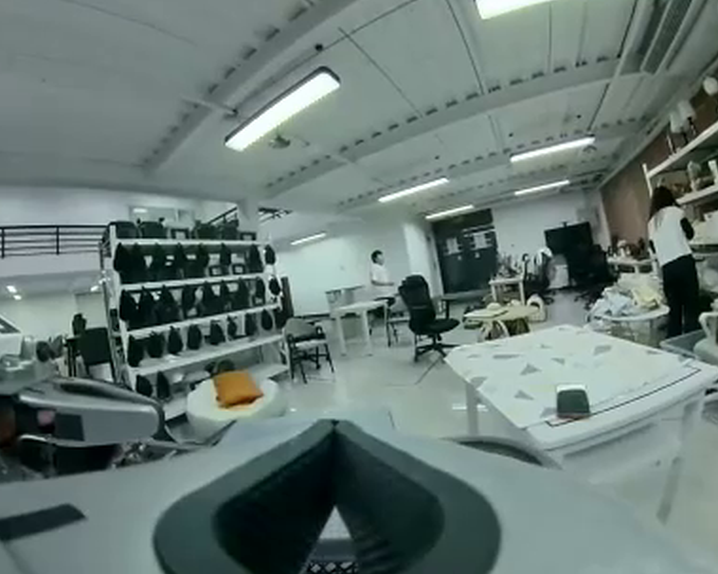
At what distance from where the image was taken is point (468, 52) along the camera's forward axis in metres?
1.980

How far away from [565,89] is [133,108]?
417.9 cm

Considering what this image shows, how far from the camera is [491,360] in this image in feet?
3.431

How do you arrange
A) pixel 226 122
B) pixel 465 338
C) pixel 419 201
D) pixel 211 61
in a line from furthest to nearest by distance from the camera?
pixel 419 201 > pixel 465 338 > pixel 226 122 > pixel 211 61

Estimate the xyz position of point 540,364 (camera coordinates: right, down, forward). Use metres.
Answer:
(0.625, 0.266, 0.883)

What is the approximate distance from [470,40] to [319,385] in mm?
3869

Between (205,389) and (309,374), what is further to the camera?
(309,374)

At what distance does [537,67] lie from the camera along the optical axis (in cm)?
217.3

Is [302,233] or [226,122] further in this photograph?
[302,233]

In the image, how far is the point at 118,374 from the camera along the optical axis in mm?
2385

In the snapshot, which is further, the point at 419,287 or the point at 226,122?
the point at 419,287

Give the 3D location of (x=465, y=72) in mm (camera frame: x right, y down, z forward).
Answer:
(1057, -2050, 2290)

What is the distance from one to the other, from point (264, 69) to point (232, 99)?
0.420 metres

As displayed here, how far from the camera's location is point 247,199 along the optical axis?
4.054 metres

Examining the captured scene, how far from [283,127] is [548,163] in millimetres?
4410

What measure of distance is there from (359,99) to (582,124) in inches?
140.67

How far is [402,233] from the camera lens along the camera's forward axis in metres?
4.635

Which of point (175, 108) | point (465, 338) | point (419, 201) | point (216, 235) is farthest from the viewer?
point (419, 201)

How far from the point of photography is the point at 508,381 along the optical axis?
0.824 metres

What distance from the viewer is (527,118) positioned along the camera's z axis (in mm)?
3256

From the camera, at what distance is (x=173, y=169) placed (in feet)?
9.836

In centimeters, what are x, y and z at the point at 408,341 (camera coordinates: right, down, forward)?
(87.6, 97.1, 498.1)

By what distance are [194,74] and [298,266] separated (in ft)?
12.818
